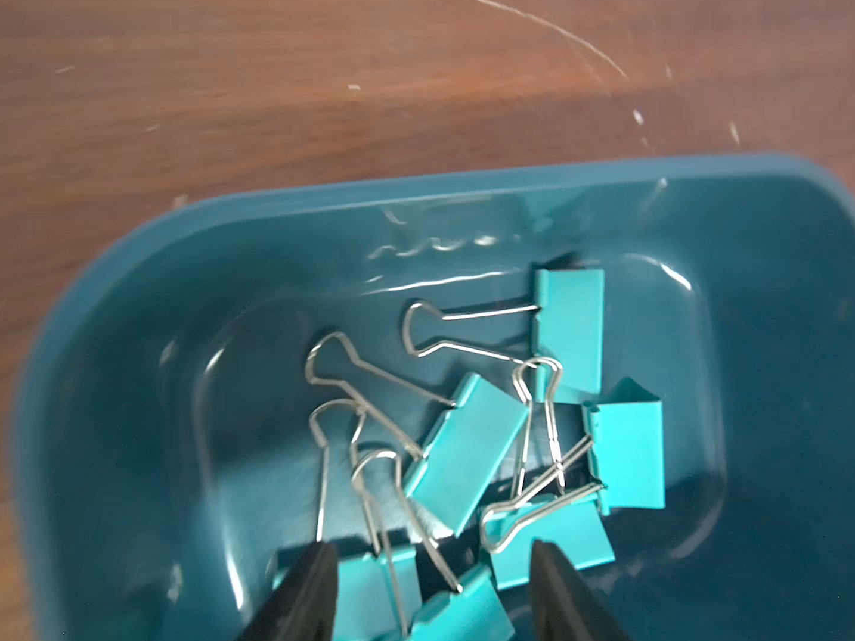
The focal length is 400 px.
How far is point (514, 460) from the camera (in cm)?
16.6
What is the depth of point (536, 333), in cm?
16.8
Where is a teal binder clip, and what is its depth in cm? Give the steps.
Pixel: (624, 422)
Opposite edges: (594, 448), (663, 441)
Apparent size = √((663 - 594)² + (448 - 441)²) = 69 px
Physical size ≈ 3.1 cm
Distance from the camera = focal length · physical size / apparent size = 400 · 3.1 / 69 = 18.0 cm
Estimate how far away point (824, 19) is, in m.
0.219
